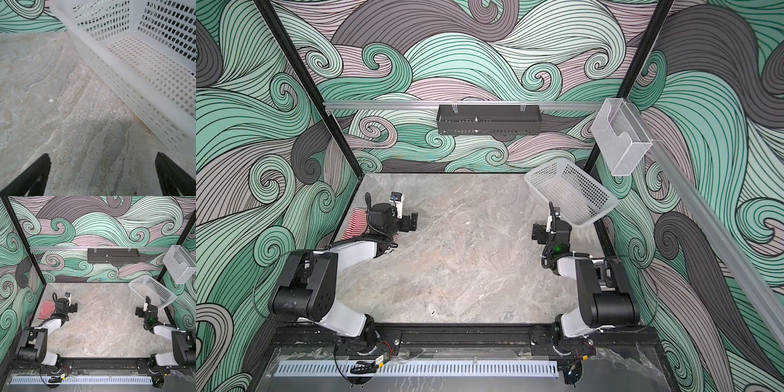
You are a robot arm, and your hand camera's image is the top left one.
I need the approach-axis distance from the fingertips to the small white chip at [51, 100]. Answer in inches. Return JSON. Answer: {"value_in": 4.8}
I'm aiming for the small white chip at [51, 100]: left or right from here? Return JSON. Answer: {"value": "left"}
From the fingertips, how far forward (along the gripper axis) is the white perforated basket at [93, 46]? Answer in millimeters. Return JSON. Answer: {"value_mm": 91}
